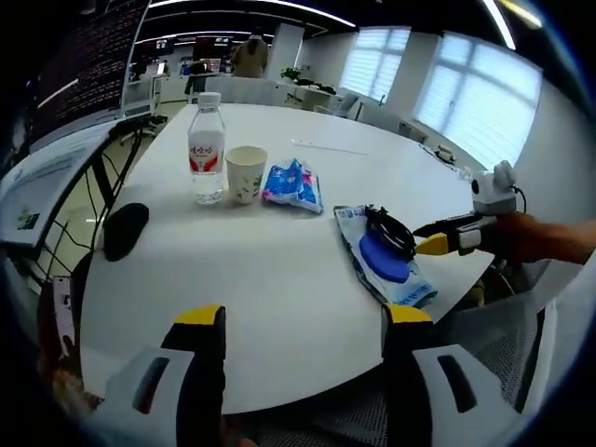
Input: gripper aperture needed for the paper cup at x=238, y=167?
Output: About 2.2 inches across.
